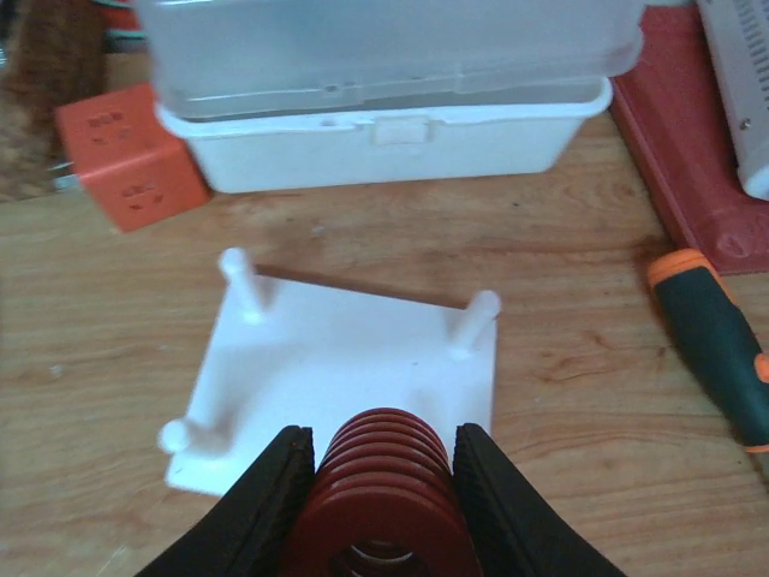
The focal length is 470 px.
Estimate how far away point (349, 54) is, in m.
0.234
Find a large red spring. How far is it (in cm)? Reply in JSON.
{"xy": [385, 475], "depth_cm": 7.8}
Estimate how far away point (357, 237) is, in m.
0.310
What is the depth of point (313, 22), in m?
0.219
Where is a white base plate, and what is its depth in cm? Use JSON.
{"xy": [349, 361], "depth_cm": 25.9}
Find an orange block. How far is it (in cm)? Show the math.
Location: (130, 156)
Edge pixels: (82, 182), (172, 134)
Size in the image = √((172 - 82)² + (182 - 134)²) = 102 px
True size ≈ 5.4 cm
Depth = focal length × true size / size in the image = 470 × 5.4 / 102 = 24.9 cm
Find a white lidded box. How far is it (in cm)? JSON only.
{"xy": [385, 108], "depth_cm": 26.2}
